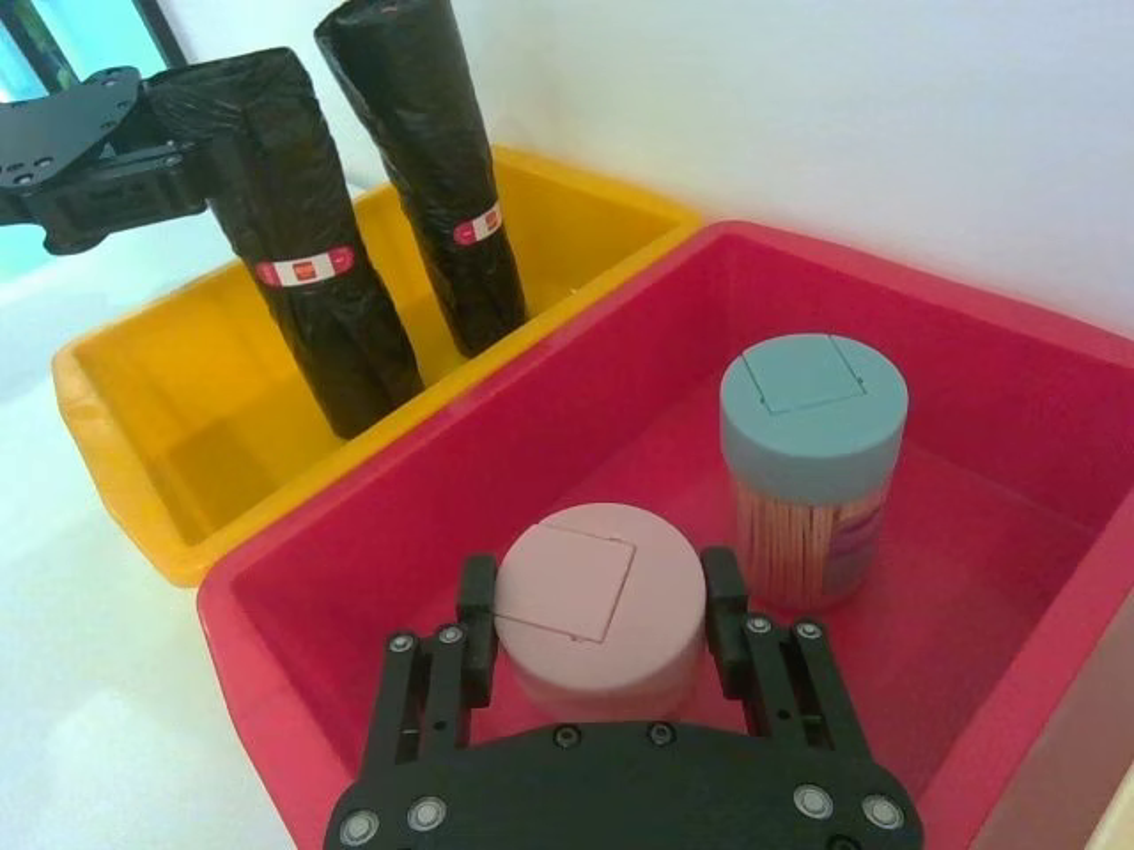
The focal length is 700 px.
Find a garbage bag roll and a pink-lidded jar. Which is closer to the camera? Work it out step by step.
Garbage bag roll: pixel (293, 213), depth: about 24.1 cm
Pink-lidded jar: pixel (587, 659), depth: about 15.3 cm
Comparison: 15.3 < 24.1
Closer: pink-lidded jar
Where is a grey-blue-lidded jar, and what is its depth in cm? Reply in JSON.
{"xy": [810, 445], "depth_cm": 17.4}
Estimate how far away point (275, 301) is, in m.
0.264
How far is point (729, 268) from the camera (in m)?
0.277
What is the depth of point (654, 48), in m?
0.275
